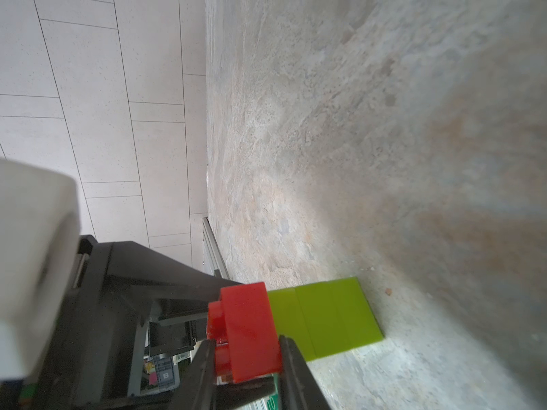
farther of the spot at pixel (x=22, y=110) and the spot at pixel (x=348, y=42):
The spot at pixel (x=22, y=110)
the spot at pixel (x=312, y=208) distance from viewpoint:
16.7 centimetres
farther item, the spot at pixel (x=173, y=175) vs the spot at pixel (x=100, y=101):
The spot at pixel (x=173, y=175)
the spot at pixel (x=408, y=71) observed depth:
10.2 centimetres
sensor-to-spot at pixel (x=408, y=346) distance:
10.8 centimetres
